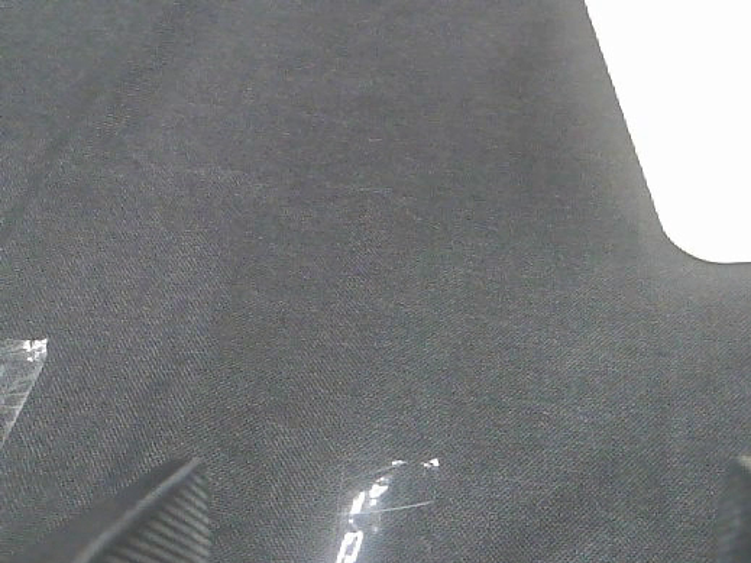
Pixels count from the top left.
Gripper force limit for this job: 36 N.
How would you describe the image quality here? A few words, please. Grainy and slightly soft
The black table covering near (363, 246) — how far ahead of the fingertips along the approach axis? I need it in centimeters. 30.9
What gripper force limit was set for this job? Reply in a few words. 36 N
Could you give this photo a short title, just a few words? Gripper above dark woven fabric
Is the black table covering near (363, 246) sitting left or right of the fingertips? left
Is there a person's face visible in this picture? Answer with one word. No
